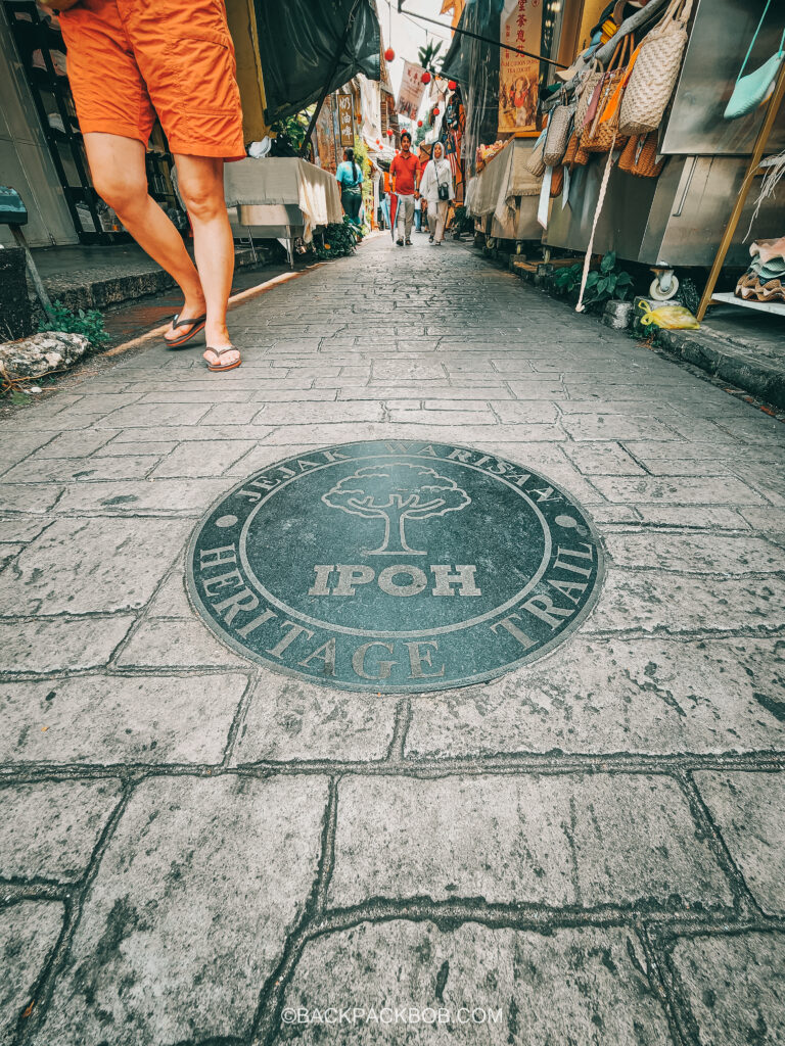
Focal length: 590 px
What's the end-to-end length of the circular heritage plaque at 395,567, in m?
approx. 0.525 meters
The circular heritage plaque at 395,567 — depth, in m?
approx. 0.742 meters
